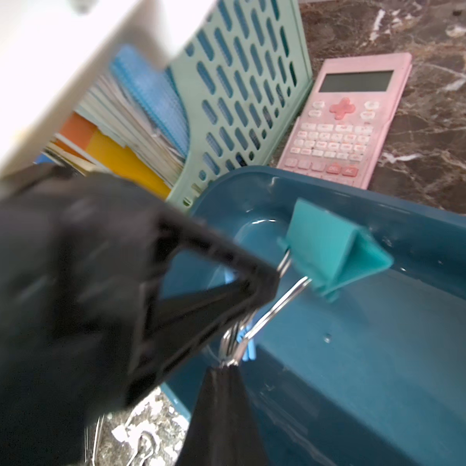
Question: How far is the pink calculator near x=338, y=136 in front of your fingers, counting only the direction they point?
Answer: 0.183 meters

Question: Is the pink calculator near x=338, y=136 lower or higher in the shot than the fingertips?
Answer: higher

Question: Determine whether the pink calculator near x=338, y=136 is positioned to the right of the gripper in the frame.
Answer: yes

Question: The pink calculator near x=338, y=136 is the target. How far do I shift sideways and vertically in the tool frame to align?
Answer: right by 0.106 meters, then up by 0.055 meters

